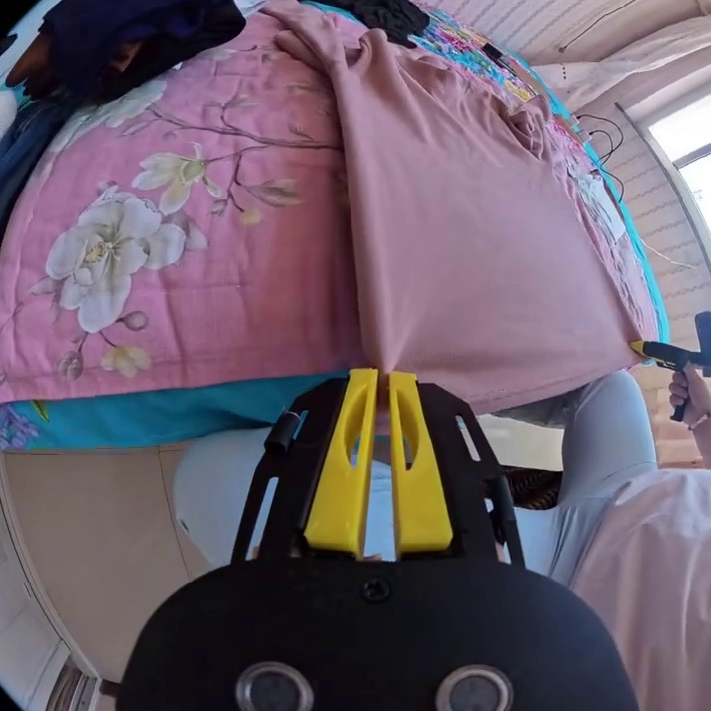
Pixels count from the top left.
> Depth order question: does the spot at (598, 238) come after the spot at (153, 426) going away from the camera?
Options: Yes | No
Yes
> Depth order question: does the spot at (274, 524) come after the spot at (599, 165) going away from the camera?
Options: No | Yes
No
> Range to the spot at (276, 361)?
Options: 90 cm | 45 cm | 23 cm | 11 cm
23 cm
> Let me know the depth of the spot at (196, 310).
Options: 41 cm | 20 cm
20 cm
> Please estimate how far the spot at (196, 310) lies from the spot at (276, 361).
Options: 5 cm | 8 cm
8 cm
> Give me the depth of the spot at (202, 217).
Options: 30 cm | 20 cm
20 cm
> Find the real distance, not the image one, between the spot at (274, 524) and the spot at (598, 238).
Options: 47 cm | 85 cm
85 cm
